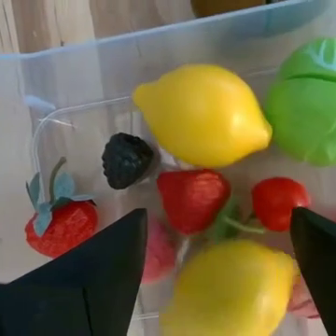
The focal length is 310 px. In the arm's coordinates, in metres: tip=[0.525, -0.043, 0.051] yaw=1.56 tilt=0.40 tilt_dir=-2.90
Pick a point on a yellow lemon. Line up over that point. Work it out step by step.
Yellow lemon: at (227, 288)
Going straight down, the gripper lands at: (223, 211)
Offset right in the image ≈ 0.002 m
Offset up in the image ≈ -0.028 m
Image right, in the arm's axes = (cos(yaw), sin(yaw)) = (cos(1.56), sin(1.56)) = (0.011, 1.000)
Image up, in the arm's axes = (-sin(yaw), cos(yaw)) = (-1.000, 0.011)
Move = offset right · image right + offset up · image up = 0.002 · (0.011, 1.000) + (-0.028) · (-1.000, 0.011) = (0.028, 0.002) m
Target = tip + move = (0.525, -0.043) + (0.028, 0.002) = (0.553, -0.041) m
Distance to move = √(0.028² + 0.002²) = 0.028 m
Lined up already (within 0.02 m)? 0.028 ≥ 0.02, so no
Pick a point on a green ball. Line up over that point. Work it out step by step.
Green ball: at (331, 89)
Going straight down, the gripper lands at: (223, 211)
Offset right in the image ≈ 0.039 m
Offset up in the image ≈ 0.049 m
Image right, in the arm's axes = (cos(yaw), sin(yaw)) = (cos(1.56), sin(1.56)) = (0.011, 1.000)
Image up, in the arm's axes = (-sin(yaw), cos(yaw)) = (-1.000, 0.011)
Move = offset right · image right + offset up · image up = 0.039 · (0.011, 1.000) + 0.049 · (-1.000, 0.011) = (-0.049, 0.040) m
Target = tip + move = (0.525, -0.043) + (-0.049, 0.040) = (0.476, -0.003) m
Distance to move = √((-0.049)² + 0.040²) = 0.063 m
Lined up already (within 0.02 m)? 0.063 ≥ 0.02, so no
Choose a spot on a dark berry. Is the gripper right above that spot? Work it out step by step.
Dark berry: at (128, 159)
Going straight down, the gripper lands at: (223, 211)
Offset right in the image ≈ -0.044 m
Offset up in the image ≈ 0.025 m
Image right, in the arm's axes = (cos(yaw), sin(yaw)) = (cos(1.56), sin(1.56)) = (0.011, 1.000)
Image up, in the arm's axes = (-sin(yaw), cos(yaw)) = (-1.000, 0.011)
Move = offset right · image right + offset up · image up = -0.044 · (0.011, 1.000) + 0.025 · (-1.000, 0.011) = (-0.025, -0.044) m
Target = tip + move = (0.525, -0.043) + (-0.025, -0.044) = (0.500, -0.087) m
Distance to move = √((-0.025)² + (-0.044)²) = 0.051 m
Lined up (within 0.02 m)? 0.051 ≥ 0.02, so no
